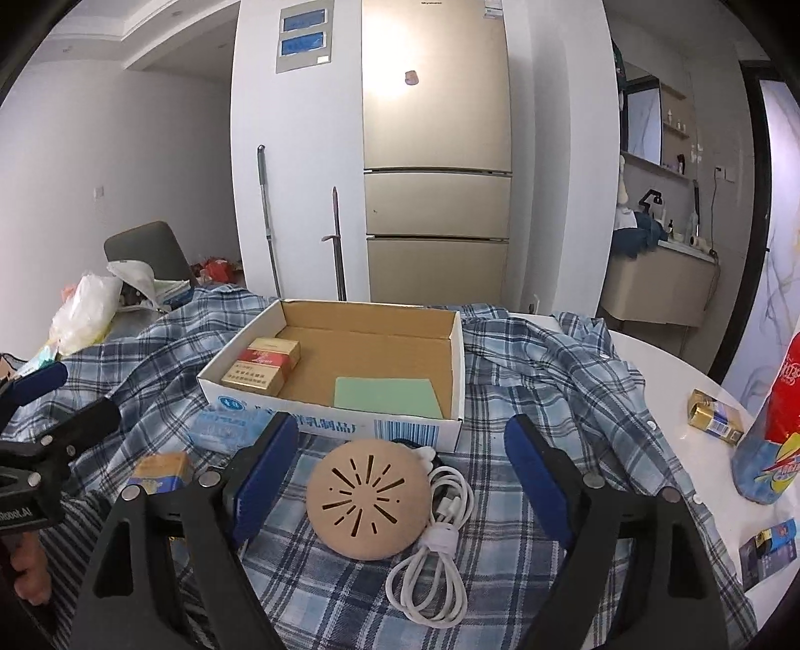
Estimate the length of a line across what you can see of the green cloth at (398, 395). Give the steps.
Actual size ≈ 9.7 cm
Edges: (335, 389), (436, 399)
Size in pixels = √((436 - 335)² + (399 - 389)²) = 101 px
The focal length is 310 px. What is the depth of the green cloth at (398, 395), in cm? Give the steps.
Depth = focal length · actual size / size in pixels = 310 · 9.7 / 101 = 29.8 cm
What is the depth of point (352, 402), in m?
0.27
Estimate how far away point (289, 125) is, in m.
1.31
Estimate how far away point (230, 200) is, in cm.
296.3
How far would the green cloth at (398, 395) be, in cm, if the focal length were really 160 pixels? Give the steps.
Depth = focal length · actual size / size in pixels = 160 · 9.7 / 101 = 15.4 cm
